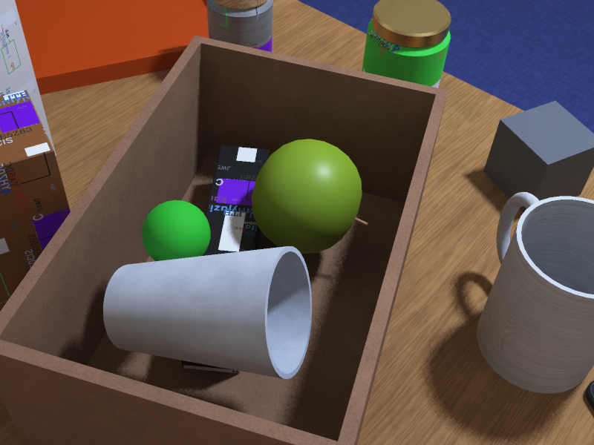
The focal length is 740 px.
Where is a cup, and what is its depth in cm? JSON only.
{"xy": [215, 310], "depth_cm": 39.5}
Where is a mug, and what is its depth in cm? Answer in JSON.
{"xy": [535, 308], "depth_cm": 45.9}
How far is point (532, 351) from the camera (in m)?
0.48
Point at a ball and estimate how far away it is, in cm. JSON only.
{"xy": [175, 231], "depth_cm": 44.5}
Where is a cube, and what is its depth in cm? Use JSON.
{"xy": [541, 153], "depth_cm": 59.1}
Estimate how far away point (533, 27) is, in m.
2.13
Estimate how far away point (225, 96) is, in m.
0.60
